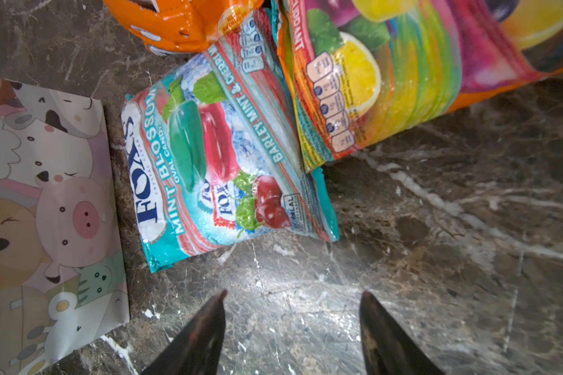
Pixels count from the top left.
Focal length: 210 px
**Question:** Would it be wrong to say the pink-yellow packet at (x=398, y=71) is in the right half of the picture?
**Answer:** No

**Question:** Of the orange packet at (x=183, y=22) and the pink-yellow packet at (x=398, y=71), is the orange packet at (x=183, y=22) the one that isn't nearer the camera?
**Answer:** Yes

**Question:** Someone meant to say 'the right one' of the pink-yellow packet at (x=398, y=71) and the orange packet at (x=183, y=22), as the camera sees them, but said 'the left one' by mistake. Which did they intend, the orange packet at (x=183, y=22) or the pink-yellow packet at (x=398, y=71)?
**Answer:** The pink-yellow packet

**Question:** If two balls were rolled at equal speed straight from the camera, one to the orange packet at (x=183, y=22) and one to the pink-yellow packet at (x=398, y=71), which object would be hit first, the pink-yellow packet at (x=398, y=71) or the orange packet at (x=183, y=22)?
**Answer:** The pink-yellow packet

